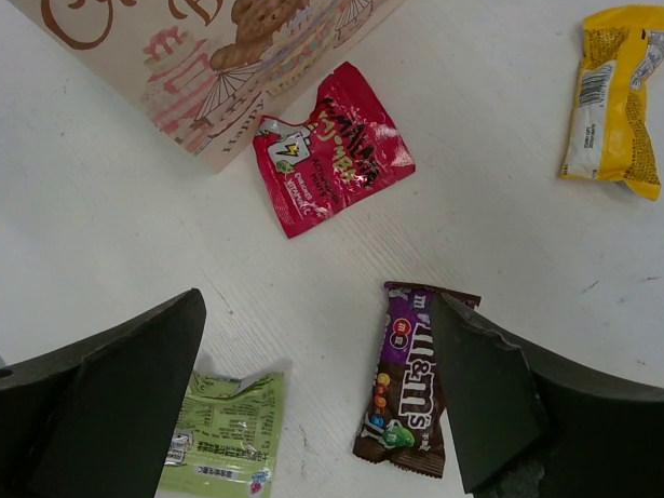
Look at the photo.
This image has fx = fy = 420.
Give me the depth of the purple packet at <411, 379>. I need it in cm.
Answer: I'd estimate 27.7 centimeters.
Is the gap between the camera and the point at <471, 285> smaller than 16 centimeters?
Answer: no
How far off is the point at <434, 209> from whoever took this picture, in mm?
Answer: About 304 millimeters from the camera.
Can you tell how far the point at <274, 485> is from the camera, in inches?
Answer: Maybe 11.5 inches.
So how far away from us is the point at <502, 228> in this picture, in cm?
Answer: I'd say 30.1 centimeters.
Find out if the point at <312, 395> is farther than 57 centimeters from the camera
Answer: no
